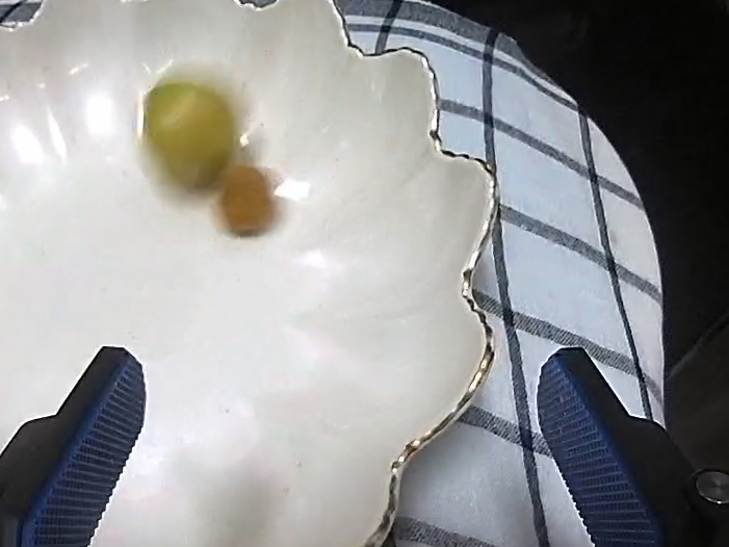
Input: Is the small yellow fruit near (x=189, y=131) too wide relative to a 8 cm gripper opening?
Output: nope
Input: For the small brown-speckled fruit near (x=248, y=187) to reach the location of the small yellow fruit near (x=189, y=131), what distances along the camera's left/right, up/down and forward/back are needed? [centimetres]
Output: 2.5 left, 2.4 up, 0.5 back
